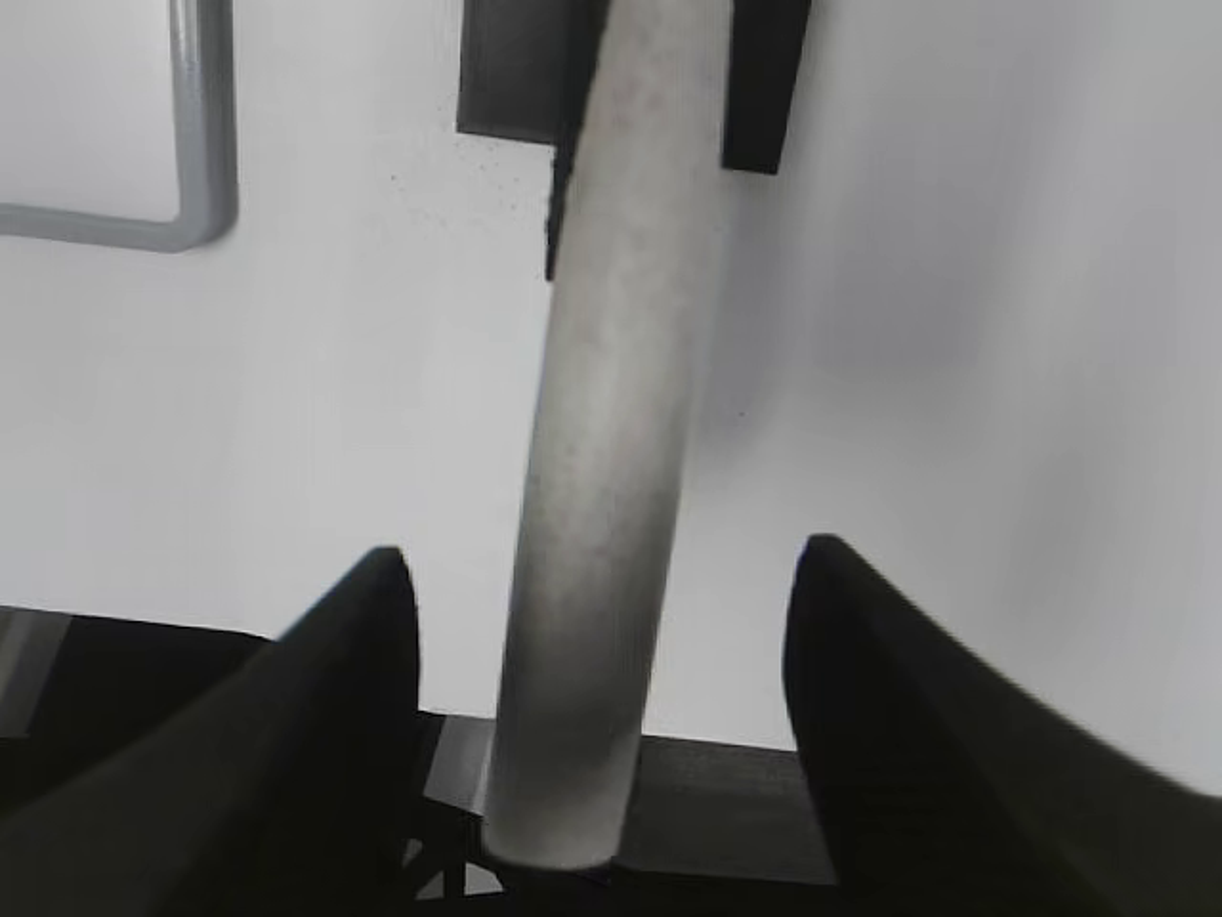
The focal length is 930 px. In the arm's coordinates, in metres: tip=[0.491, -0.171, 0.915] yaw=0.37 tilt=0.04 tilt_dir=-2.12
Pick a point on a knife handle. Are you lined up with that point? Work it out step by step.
Knife handle: pixel (611, 438)
Spot straight below the gripper: (605, 620)
Offset right in the picture ≈ 0.001 m
Offset up in the picture ≈ 0.030 m
Picture right, in the arm's axes = (cos(yaw), sin(yaw)) = (cos(0.37), sin(0.37)) = (0.932, 0.362)
Picture up, in the arm's axes = (-sin(yaw), cos(yaw)) = (-0.362, 0.932)
Move = offset right × picture right + offset up × picture up = 0.001 × (0.932, 0.362) + 0.030 × (-0.362, 0.932) = (-0.010, 0.028) m
New position = tip + move = (0.491, -0.171) + (-0.010, 0.028) = (0.481, -0.143) m
Distance to move = √((-0.010)² + 0.028²) = 0.030 m
Lined up (within 0.02 m)? 0.030 ≥ 0.02, so no
